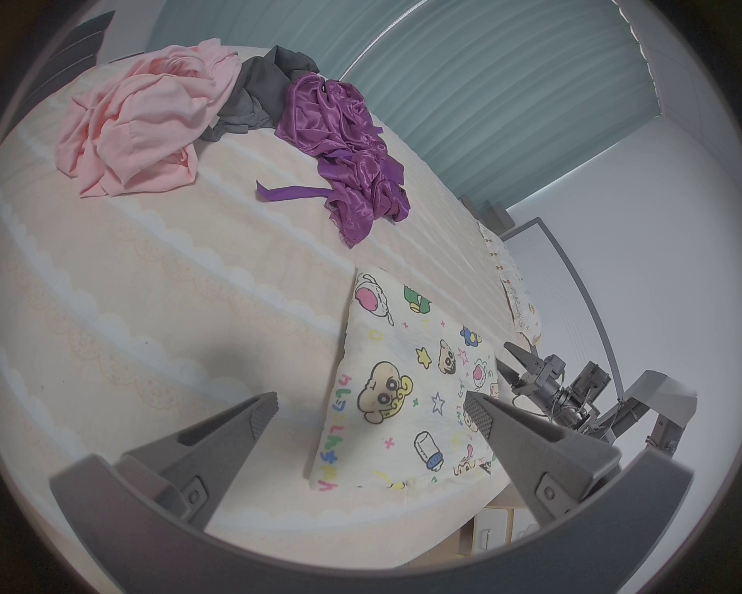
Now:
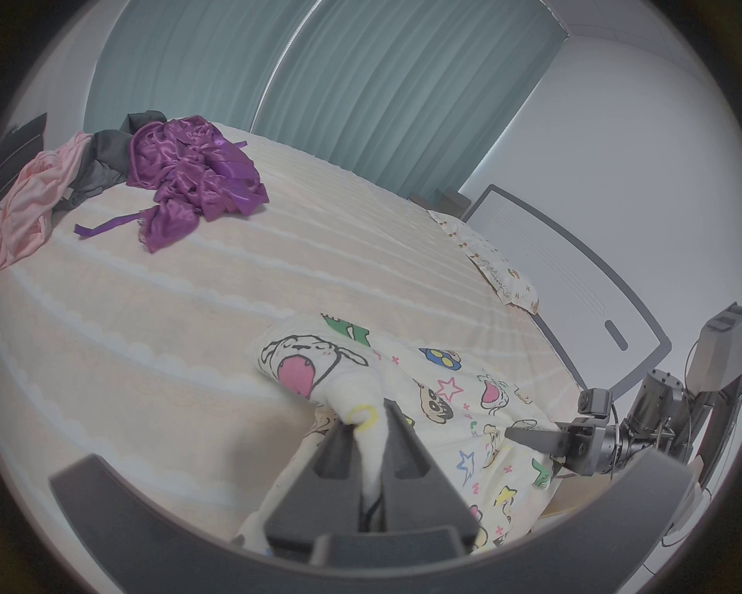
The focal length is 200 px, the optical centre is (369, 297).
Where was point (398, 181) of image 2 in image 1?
[457, 180]
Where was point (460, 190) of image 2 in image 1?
[508, 210]
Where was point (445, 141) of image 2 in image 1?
[513, 161]
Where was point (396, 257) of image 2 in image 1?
[468, 278]
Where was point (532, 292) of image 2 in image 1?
[538, 328]
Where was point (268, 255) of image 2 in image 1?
[417, 269]
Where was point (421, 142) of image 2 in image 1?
[493, 155]
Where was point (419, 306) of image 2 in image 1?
[479, 324]
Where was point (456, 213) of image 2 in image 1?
[497, 229]
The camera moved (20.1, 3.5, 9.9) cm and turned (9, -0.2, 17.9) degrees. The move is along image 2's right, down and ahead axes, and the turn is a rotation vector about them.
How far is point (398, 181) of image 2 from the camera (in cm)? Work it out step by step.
Same point in image 1: (457, 180)
Lens distortion: too large to triangulate
Estimated depth: about 141.8 cm
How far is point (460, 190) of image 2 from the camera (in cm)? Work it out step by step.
Same point in image 1: (508, 210)
Lens distortion: too large to triangulate
Estimated depth: about 154.2 cm
